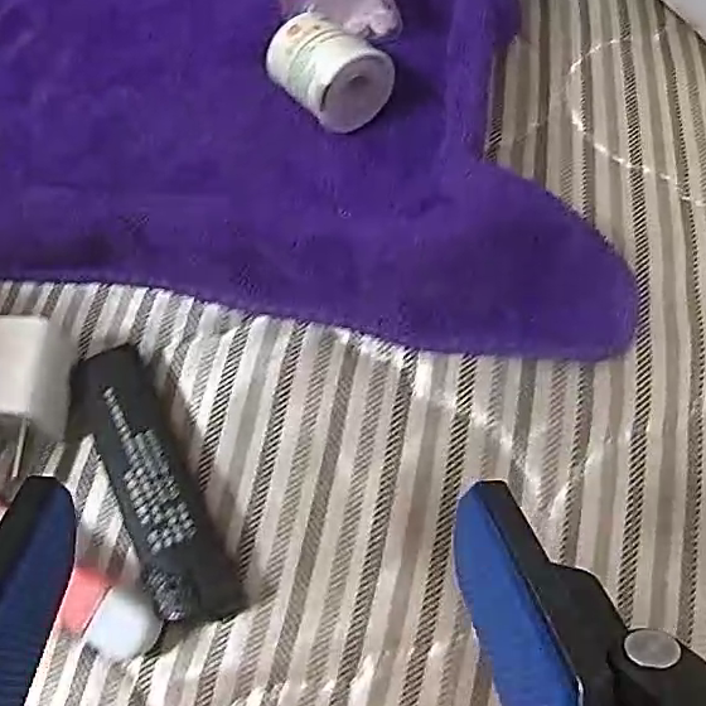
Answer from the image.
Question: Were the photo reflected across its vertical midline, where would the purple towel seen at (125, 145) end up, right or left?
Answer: Right.

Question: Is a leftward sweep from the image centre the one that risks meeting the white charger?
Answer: Yes.

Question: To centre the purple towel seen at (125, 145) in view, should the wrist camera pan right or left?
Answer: Left.

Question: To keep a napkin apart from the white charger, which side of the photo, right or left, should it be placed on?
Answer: Right.

